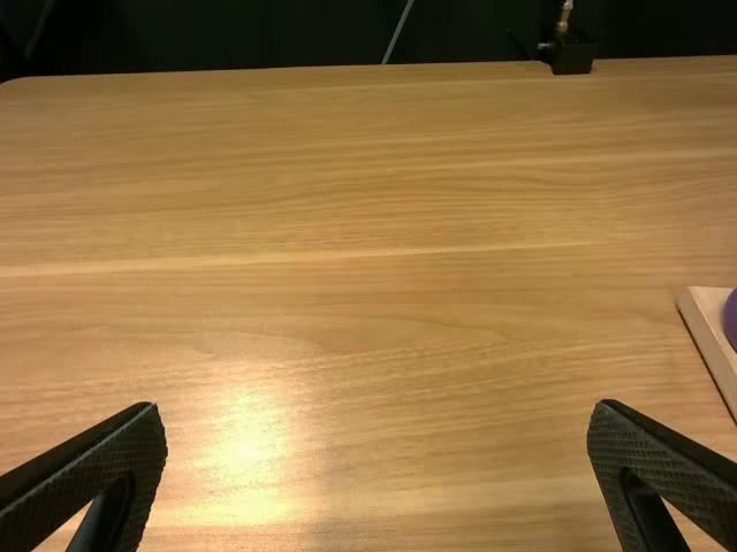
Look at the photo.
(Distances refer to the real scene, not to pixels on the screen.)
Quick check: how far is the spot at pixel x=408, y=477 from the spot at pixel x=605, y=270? About 19.2 cm
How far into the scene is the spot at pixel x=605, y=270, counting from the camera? About 29.6 cm
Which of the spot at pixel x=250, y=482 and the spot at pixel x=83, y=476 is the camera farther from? The spot at pixel x=250, y=482
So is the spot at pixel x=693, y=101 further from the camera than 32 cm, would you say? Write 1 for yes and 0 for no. 1
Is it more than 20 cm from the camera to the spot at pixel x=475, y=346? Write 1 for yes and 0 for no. 1
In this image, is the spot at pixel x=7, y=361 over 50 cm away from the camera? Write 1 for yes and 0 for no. 0
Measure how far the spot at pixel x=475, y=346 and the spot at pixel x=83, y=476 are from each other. About 21.4 cm
